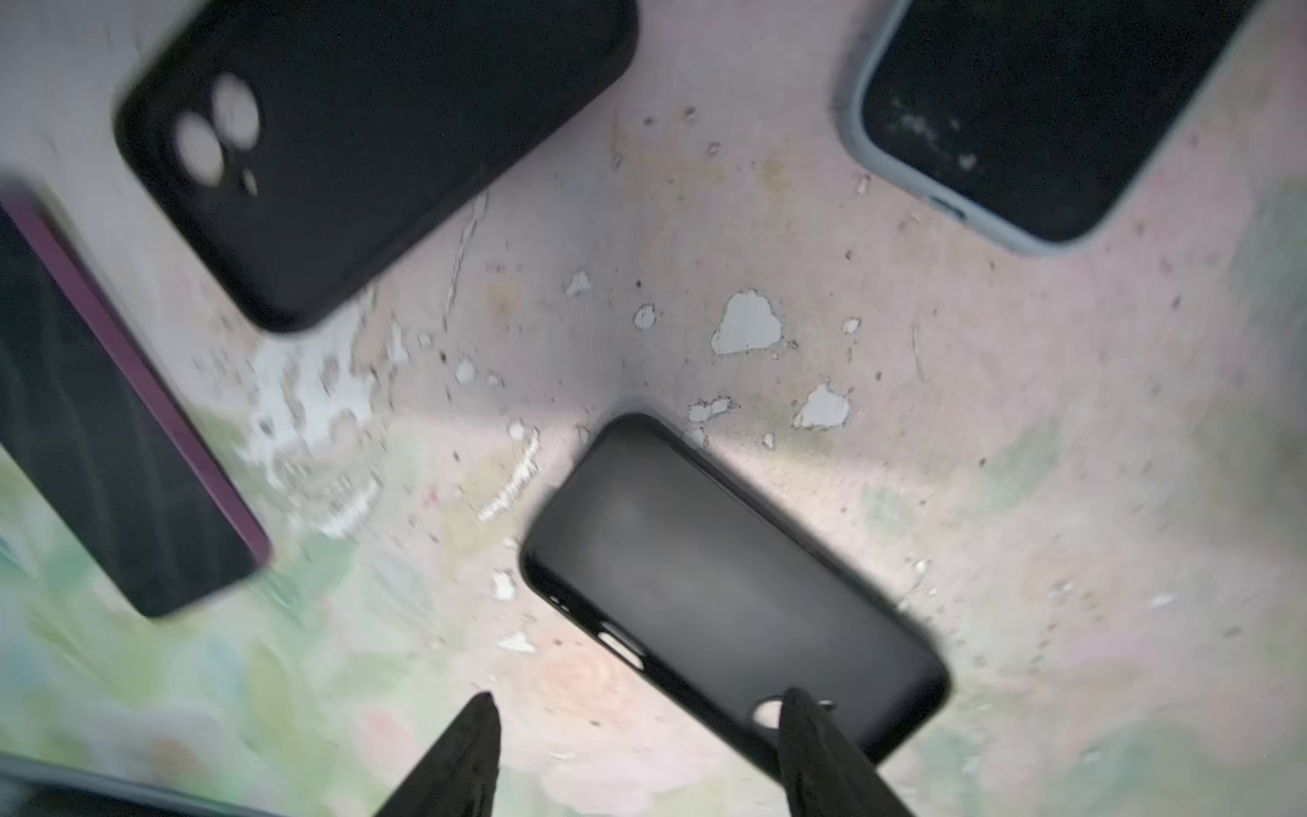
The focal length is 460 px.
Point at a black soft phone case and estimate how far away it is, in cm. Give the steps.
Location: (660, 554)
Edges: (567, 480), (900, 742)
Apparent size = sqrt((900 - 567)**2 + (742 - 480)**2) = 424 px
True size ~ 15.6 cm
Distance = focal length * true size / apparent size = 460 * 15.6 / 424 = 16.9 cm
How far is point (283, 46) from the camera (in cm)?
13.1
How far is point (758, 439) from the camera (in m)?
0.150
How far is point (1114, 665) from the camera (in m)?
0.157
